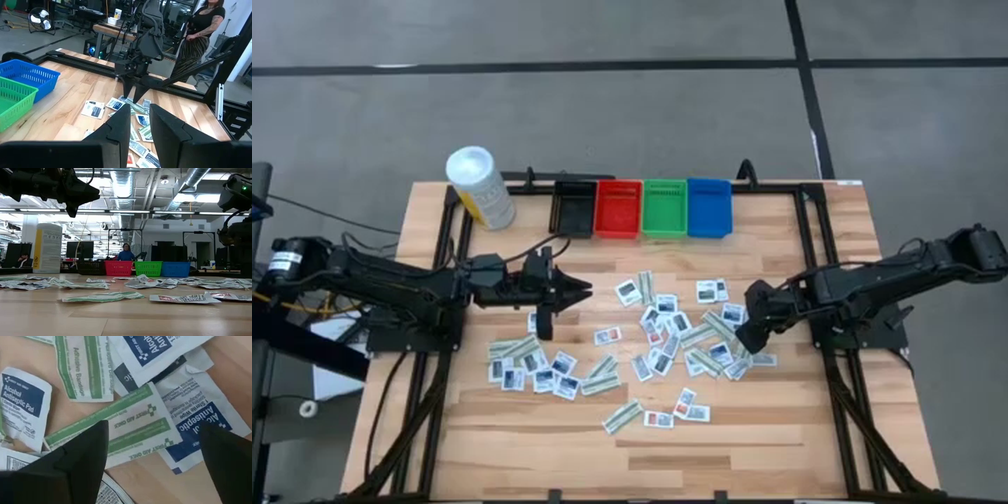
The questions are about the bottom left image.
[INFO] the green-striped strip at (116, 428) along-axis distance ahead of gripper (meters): 0.012
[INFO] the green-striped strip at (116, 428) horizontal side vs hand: left
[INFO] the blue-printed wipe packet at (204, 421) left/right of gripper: right
